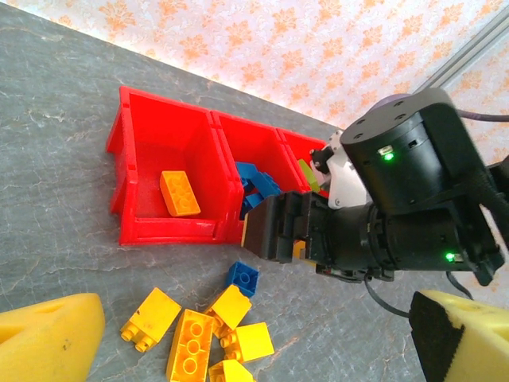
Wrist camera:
- If we want the gripper closer to the orange plastic lego brick near [180, 202], do we nudge it right or left?
- Left.
- Quick check: is the hand left or right of the blue brick near [242, 276] in the frame?
- Right.
- With respect to the orange plastic lego brick near [180, 202], does the blue brick near [242, 276] appear down or up in the frame?
- Down.
